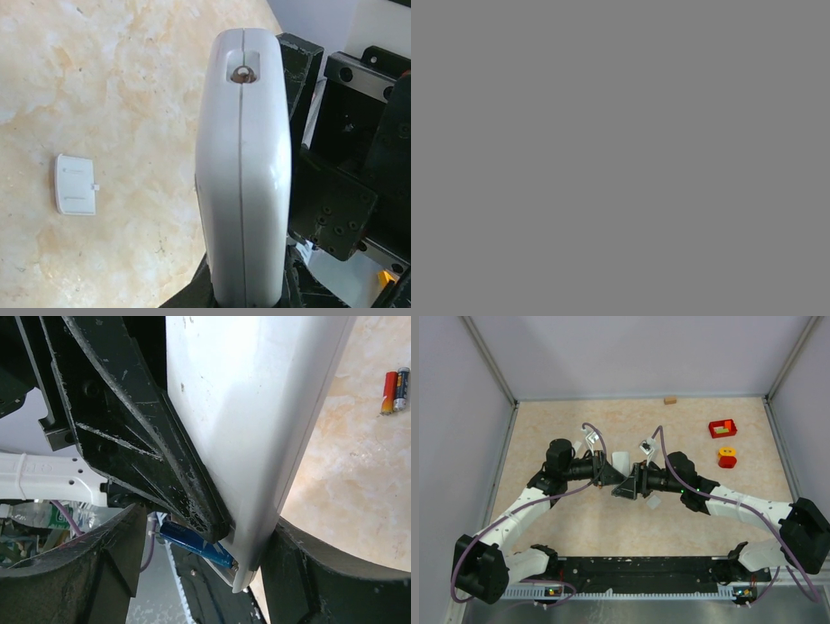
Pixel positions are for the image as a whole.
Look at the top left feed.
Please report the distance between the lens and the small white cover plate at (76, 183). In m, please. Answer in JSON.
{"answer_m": 0.33}

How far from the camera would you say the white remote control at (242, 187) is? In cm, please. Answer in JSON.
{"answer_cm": 7}

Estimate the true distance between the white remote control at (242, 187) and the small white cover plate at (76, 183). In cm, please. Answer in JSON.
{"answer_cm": 30}

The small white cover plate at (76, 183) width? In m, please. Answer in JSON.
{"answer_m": 0.04}

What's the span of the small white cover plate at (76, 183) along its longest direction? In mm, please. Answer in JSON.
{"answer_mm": 50}

